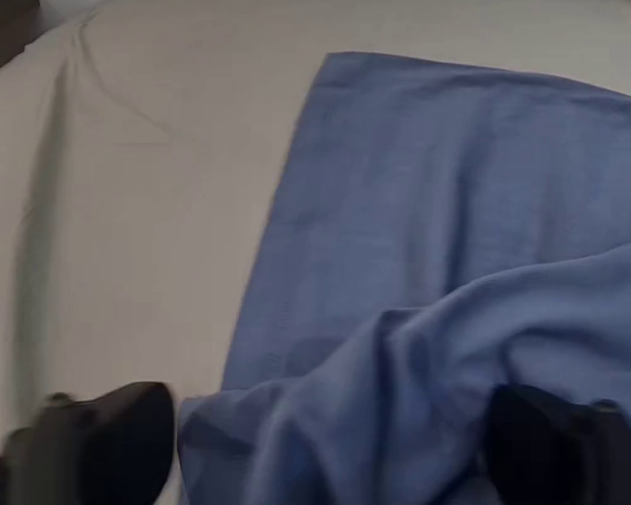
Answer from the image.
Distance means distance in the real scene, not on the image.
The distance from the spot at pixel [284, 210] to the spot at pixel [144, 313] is 7.8 centimeters.
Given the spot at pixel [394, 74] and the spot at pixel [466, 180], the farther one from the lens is the spot at pixel [394, 74].
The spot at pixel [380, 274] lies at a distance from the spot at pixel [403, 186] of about 5.0 centimeters.
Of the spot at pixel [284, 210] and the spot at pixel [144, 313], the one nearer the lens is the spot at pixel [144, 313].
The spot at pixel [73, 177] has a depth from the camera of 20.8 centimeters.
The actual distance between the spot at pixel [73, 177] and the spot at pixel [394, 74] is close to 24.1 centimeters.
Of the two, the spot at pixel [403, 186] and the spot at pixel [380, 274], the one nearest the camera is the spot at pixel [380, 274].
